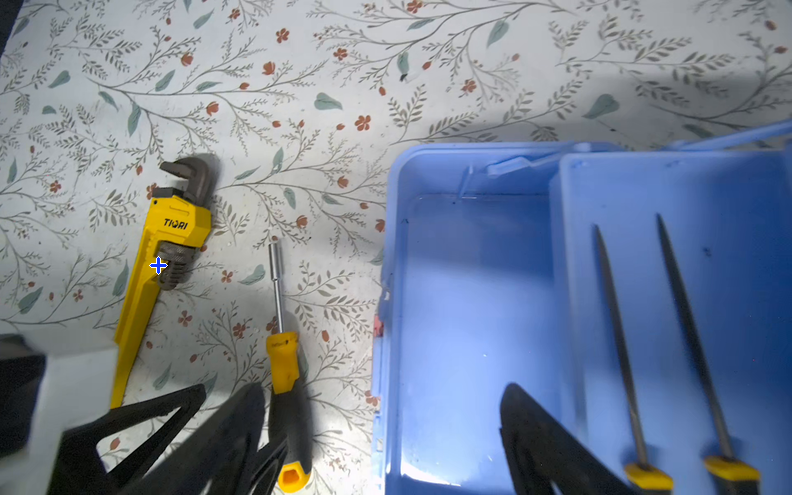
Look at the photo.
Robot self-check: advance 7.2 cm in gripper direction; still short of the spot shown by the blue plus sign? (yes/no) yes
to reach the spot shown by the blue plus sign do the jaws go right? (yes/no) no
